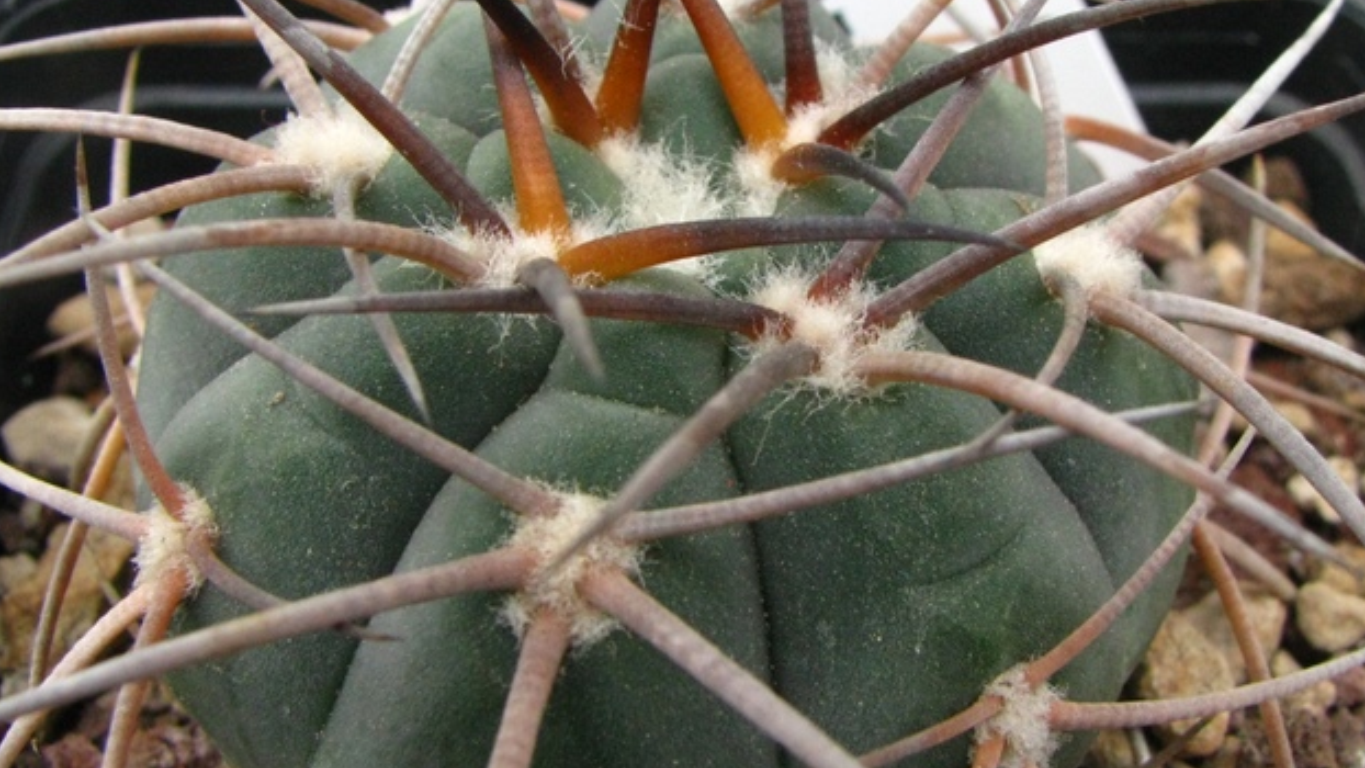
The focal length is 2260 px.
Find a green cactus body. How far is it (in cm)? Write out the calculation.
Location: (756, 586)
Endpoints: (185, 613), (1177, 516)
Span in pixels = √((1177 - 185)² + (613 - 516)²) = 997 px
Real span ≈ 5.0 cm
Depth = focal length × real span / span in pixels = 2260 × 5.0 / 997 = 11.3 cm
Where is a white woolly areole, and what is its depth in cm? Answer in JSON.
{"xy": [830, 330], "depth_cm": 11.0}
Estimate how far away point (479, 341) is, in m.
0.111
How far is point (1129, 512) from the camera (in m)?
0.124
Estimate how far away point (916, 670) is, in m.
0.113
